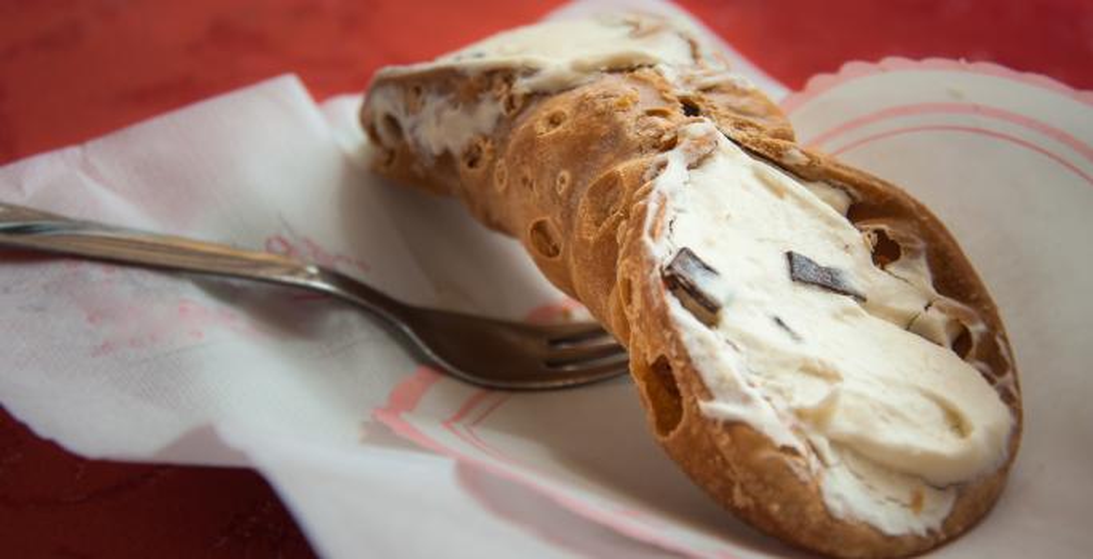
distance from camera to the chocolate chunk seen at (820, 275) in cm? 20.3 cm.
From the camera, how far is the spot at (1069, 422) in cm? It's roughly 21.0 cm from the lens.
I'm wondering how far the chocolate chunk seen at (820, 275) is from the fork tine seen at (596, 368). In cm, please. I'd say 5.6 cm.
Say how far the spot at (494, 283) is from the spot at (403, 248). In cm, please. Close to 1.7 cm.
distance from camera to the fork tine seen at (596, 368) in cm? 24.9 cm, roughly.
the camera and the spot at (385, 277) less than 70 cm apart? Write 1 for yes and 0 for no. 1
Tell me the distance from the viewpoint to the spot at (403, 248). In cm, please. Somewhere near 28.2 cm.
